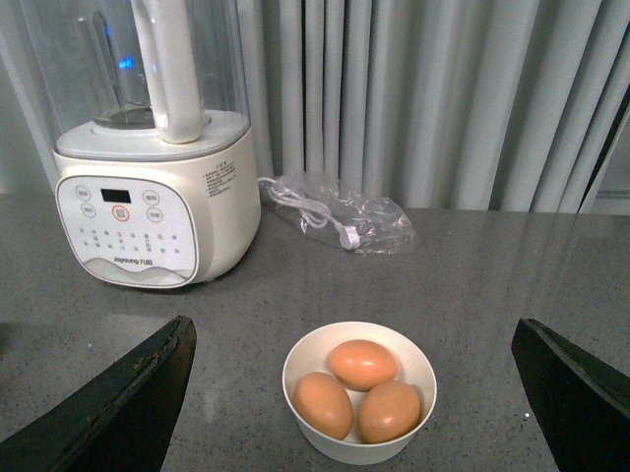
- Which is closer to where the photo was taken from, the spot at 286,304 or the white bowl?
- When the spot at 286,304 and the white bowl are compared by distance to the camera, the closer is the white bowl.
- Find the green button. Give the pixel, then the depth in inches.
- The camera can't see the green button from here.
- depth of the spot at 112,299
- The spot at 112,299 appears at a camera distance of 17.9 inches.
- So how much further back is the spot at 410,100 than the spot at 65,198, then?
- The depth of the spot at 410,100 exceeds that of the spot at 65,198 by 8.4 inches.
